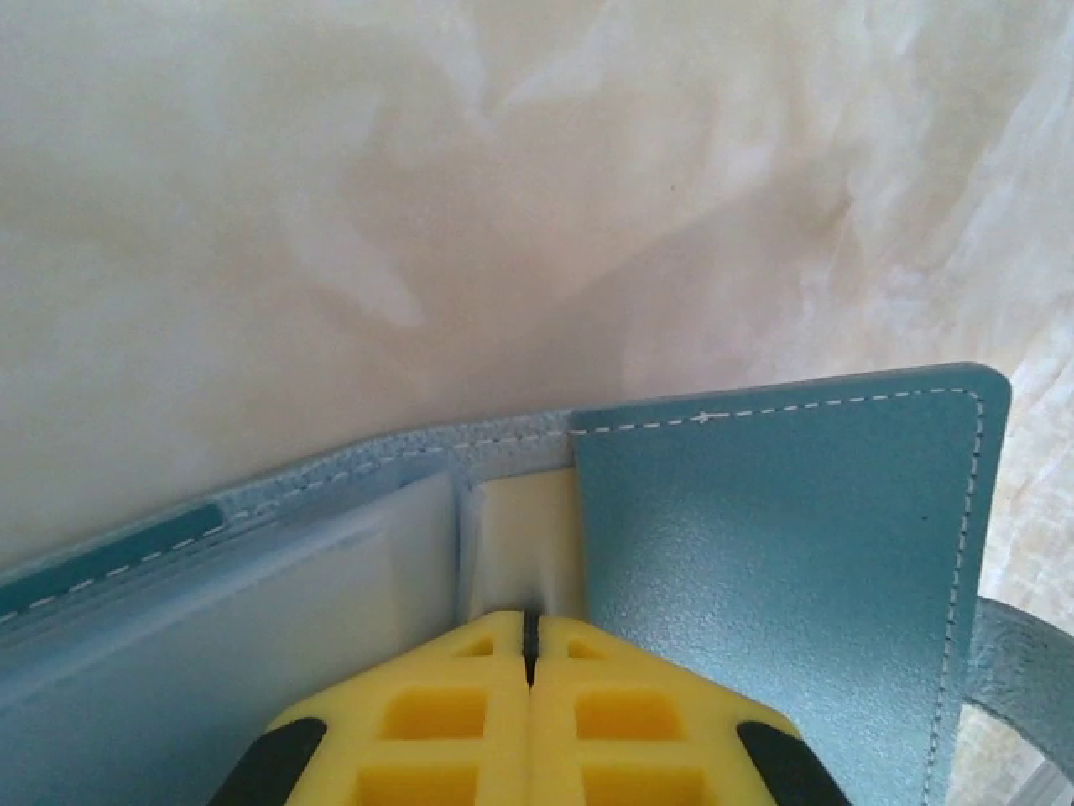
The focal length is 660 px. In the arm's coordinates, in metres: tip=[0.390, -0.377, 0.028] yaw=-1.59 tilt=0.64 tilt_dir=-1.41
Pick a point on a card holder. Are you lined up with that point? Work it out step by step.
Card holder: pixel (772, 556)
Going straight down, the gripper lands at: (496, 616)
Error right in the picture: about 0.031 m
Error up in the picture: about 0.012 m
Picture right, in the arm's axes = (cos(yaw), sin(yaw)) = (cos(-1.59), sin(-1.59)) = (-0.019, -1.000)
Picture up, in the arm's axes = (-sin(yaw), cos(yaw)) = (1.000, -0.019)
Move = error right * picture right + error up * picture up = 0.031 * (-0.019, -1.000) + 0.012 * (1.000, -0.019) = (0.011, -0.031) m
Target = tip + move = (0.390, -0.377) + (0.011, -0.031) = (0.401, -0.408) m
Length of the move = sqrt(0.011^2 + (-0.031)^2) = 0.033 m
Lined up (within 0.02 m)? 0.033 >= 0.02, so no
